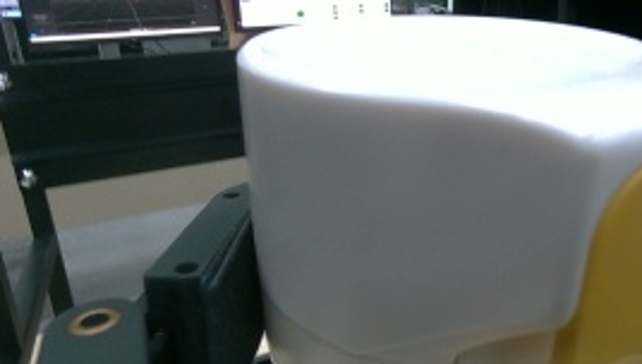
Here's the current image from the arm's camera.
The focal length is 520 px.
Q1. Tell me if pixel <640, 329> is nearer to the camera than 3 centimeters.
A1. No

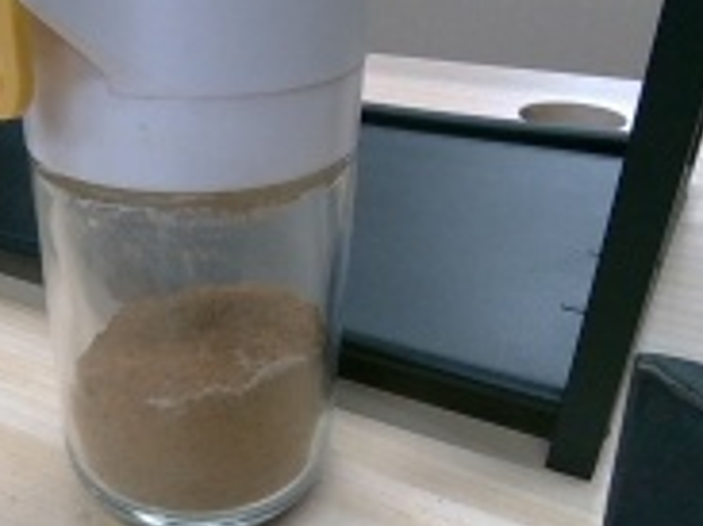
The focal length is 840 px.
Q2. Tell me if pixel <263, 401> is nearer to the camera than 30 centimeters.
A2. Yes

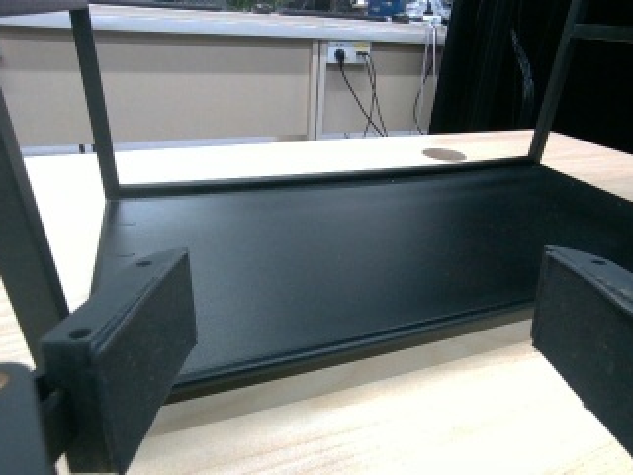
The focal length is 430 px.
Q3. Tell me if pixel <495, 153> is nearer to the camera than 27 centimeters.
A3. No

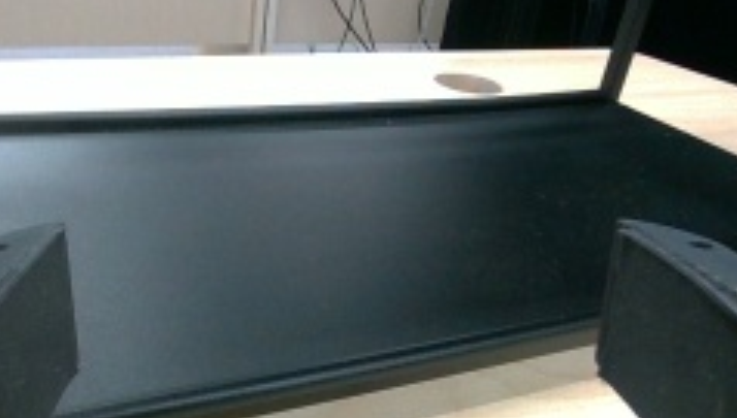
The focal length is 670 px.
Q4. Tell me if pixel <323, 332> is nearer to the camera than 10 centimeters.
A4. No

